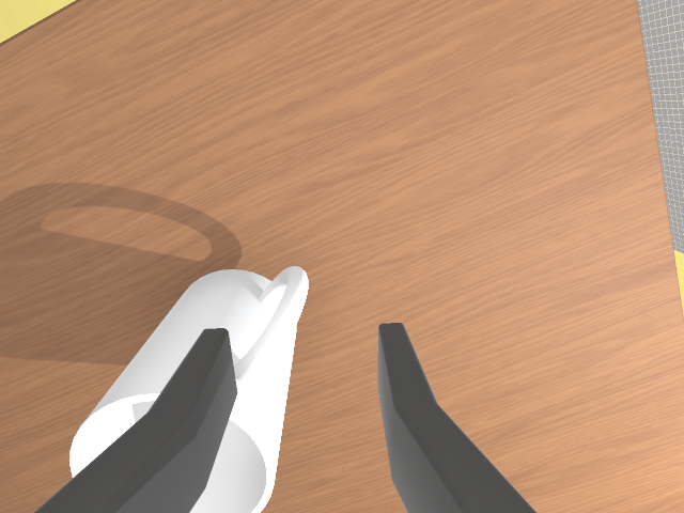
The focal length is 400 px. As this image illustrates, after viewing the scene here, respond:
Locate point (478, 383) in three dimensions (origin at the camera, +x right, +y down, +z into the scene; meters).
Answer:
(0.094, 0.088, 0.274)

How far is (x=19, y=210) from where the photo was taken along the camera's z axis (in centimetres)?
22.1

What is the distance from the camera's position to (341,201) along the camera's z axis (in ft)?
0.738

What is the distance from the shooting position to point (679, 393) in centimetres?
28.2

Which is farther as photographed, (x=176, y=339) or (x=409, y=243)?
(x=409, y=243)

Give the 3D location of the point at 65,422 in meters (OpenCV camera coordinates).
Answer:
(-0.192, 0.116, 0.275)

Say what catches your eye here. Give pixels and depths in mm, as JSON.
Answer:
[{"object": "mug", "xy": [254, 401], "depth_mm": 153}]

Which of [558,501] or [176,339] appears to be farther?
[558,501]

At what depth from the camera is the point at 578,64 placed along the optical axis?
20.3 cm

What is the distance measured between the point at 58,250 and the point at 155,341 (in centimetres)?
11.0

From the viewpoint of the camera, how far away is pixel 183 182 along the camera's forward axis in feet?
0.717

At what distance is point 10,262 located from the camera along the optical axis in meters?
0.232

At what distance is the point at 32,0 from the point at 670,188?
129.6cm

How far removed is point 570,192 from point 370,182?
4.55 inches

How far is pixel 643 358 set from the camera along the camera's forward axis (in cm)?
27.0

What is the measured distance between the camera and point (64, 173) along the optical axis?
0.215 m

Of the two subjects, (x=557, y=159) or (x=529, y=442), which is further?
(x=529, y=442)

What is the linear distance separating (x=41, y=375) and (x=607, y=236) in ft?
1.215
